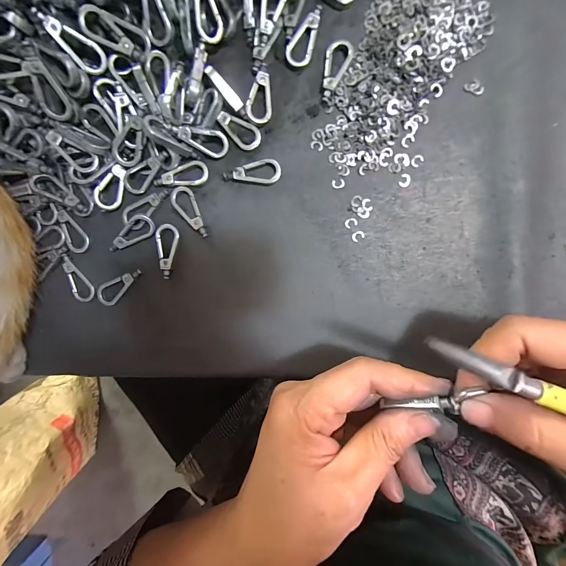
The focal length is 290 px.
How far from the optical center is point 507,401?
0.131 meters

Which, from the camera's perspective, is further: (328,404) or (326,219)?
(326,219)

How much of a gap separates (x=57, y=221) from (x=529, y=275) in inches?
12.47

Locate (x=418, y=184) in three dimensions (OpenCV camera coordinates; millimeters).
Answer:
(87, -64, 187)

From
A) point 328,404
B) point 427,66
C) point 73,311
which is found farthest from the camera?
point 73,311

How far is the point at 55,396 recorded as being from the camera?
0.860 meters

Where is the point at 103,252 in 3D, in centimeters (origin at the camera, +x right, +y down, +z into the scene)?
(-12.6, -2.1, 20.5)

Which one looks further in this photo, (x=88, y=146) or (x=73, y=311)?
(x=73, y=311)

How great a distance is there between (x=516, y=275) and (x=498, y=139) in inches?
3.33

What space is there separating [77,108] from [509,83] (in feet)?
0.874

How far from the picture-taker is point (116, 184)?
19.8 cm

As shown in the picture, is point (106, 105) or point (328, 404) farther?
point (106, 105)

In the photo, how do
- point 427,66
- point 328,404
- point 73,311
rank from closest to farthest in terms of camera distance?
point 328,404 < point 427,66 < point 73,311

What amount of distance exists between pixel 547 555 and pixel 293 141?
1.638 ft

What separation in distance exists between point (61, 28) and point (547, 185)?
0.298 meters

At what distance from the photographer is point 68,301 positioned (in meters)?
0.206

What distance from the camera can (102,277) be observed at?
8.05 inches

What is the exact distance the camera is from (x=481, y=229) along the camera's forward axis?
18.5cm

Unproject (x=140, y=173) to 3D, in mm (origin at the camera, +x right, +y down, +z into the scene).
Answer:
(-96, -74, 197)

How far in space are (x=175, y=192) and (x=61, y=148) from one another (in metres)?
0.073

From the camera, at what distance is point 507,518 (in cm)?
29.4

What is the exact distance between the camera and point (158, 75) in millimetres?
182

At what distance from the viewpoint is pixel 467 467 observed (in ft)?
1.003
